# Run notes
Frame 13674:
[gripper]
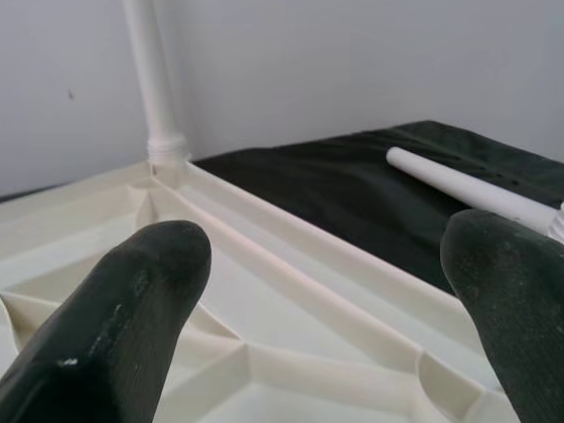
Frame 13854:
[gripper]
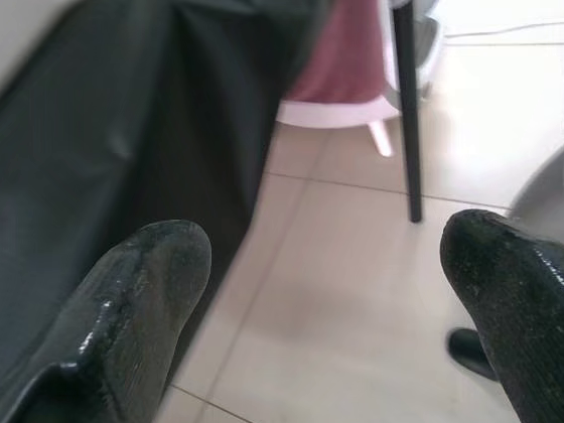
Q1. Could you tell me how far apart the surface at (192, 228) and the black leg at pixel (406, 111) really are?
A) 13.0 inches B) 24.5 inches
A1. B

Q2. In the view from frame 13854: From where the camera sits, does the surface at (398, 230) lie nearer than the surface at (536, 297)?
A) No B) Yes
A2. A

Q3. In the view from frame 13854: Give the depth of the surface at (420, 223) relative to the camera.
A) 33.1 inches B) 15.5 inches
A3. A

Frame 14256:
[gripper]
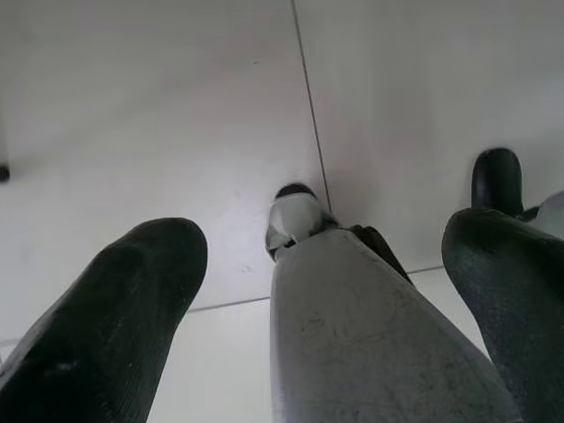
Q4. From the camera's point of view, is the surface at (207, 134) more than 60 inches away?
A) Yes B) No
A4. B

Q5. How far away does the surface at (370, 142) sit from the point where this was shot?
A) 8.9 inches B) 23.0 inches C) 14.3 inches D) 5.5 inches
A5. B

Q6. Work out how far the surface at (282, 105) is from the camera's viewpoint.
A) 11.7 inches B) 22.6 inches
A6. B

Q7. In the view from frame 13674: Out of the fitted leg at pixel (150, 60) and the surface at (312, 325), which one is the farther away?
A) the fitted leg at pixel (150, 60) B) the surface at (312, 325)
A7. A

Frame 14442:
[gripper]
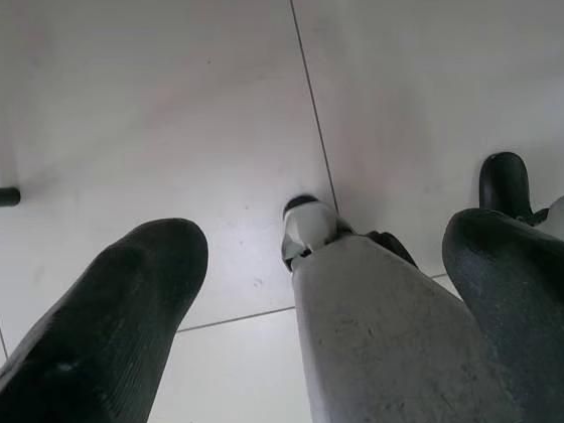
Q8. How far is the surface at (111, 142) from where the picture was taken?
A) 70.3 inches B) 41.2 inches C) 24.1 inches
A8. C

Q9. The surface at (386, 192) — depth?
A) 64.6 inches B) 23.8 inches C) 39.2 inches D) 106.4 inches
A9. B

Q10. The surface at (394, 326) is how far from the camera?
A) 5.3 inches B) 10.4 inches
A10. A

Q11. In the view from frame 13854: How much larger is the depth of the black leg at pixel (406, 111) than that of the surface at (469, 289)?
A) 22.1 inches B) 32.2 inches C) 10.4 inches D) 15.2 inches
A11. A

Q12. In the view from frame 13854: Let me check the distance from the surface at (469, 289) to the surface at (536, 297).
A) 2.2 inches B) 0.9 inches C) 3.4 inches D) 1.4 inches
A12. B

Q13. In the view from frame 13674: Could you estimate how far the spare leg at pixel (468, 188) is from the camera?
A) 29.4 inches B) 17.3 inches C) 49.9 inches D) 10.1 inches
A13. B

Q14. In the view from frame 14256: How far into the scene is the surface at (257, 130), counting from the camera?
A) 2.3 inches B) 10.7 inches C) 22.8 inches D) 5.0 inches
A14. C

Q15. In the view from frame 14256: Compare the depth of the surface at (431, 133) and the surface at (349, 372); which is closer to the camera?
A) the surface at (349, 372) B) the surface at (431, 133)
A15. A

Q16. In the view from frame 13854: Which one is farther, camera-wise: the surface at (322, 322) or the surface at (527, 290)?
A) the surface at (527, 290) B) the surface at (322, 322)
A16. B

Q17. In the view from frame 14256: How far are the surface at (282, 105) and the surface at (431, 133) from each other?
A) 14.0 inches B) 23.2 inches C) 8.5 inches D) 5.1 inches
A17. C

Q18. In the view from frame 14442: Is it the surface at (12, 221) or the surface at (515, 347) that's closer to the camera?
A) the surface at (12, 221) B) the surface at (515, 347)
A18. B

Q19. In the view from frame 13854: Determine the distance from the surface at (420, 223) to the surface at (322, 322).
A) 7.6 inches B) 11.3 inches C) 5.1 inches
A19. B

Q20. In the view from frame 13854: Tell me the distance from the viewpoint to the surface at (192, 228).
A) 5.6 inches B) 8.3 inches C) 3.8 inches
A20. C

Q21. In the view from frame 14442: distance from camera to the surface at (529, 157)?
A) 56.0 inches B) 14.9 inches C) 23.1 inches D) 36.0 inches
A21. C

